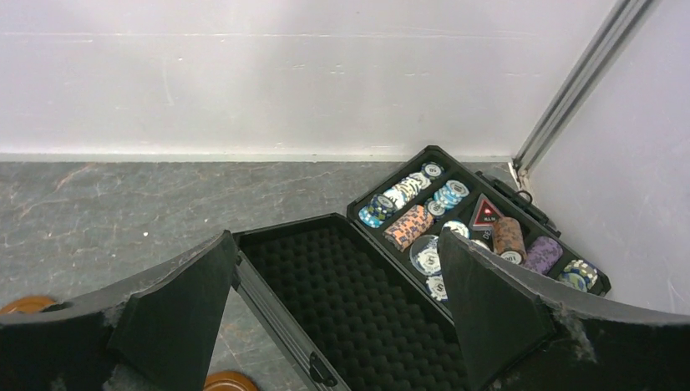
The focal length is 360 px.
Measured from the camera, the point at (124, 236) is 22.8 in away.
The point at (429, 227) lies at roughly 21.0 in from the camera.
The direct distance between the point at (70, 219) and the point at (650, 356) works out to 29.3 in.
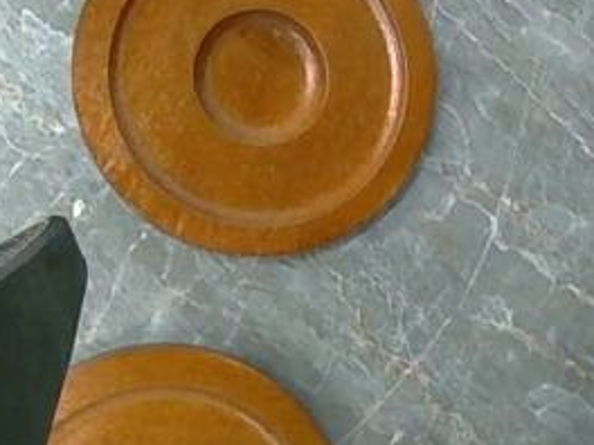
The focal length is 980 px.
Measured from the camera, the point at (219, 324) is 11.7 in away.
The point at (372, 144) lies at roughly 11.7 in from the camera.
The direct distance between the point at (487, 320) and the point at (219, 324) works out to 3.3 in.
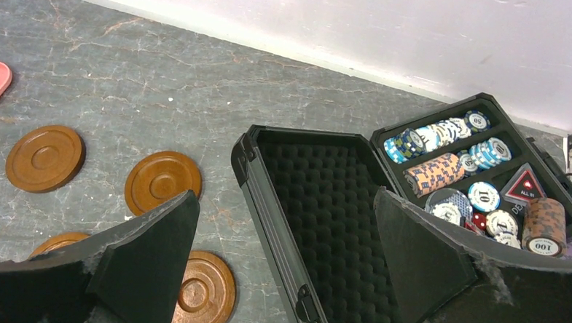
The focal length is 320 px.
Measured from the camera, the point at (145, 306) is 3.7 in away.
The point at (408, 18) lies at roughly 17.7 in from the camera.
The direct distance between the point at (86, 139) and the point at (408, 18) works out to 20.6 in.
